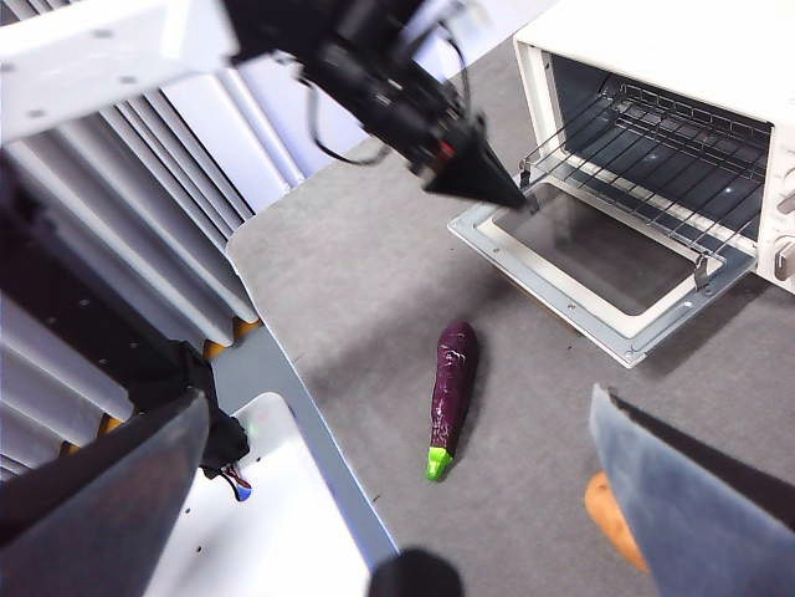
Input: Would moving the gripper 50 centimetres in its pointing direction leave it still before the eggplant?
(a) No (b) Yes
Output: a
Input: How far across, left or right, is the eggplant from the jaws?
(a) 4 centimetres to the left (b) 4 centimetres to the right
Output: b
